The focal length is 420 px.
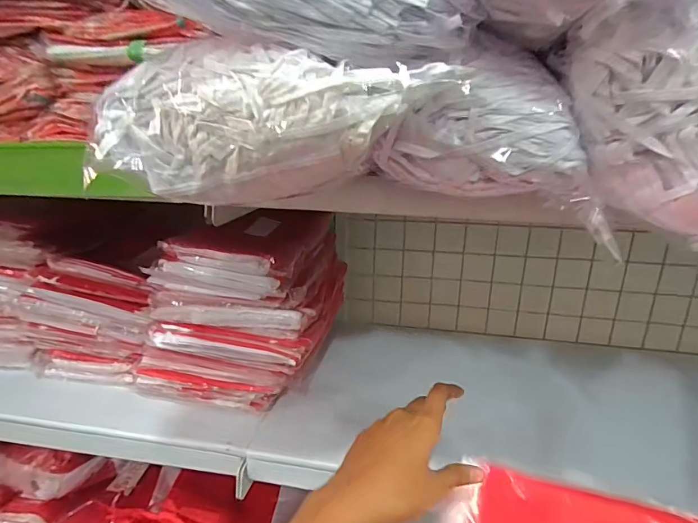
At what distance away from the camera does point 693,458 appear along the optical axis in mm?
446

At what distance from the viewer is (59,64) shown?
1.371ft

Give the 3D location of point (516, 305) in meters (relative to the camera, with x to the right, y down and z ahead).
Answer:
(0.286, 0.075, 0.725)

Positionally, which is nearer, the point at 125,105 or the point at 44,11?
the point at 125,105

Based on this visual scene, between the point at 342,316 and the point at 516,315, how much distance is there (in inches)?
12.00

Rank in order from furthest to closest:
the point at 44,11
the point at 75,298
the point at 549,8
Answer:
the point at 75,298
the point at 44,11
the point at 549,8

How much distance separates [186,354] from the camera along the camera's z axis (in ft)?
1.629

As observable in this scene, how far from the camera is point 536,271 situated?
27.63 inches

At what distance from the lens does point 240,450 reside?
1.516ft

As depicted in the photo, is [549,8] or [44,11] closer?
[549,8]

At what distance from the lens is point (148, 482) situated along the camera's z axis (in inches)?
29.58

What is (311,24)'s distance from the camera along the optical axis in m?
0.185

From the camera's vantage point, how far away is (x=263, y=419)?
0.502 meters

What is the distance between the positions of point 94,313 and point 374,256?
0.432 metres

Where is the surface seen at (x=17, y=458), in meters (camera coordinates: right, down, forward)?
(-0.517, 0.308, 0.662)

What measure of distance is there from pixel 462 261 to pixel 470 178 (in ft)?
1.618

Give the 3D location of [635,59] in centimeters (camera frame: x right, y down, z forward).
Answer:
(13.1, -9.3, 19.4)

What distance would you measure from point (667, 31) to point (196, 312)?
456 millimetres

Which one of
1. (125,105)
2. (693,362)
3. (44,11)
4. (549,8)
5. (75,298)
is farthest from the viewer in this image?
(693,362)

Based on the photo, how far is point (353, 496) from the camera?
0.915 ft

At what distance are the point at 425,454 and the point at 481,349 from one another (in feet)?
1.265

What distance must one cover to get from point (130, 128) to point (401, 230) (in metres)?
0.544

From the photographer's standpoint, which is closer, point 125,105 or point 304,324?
point 125,105
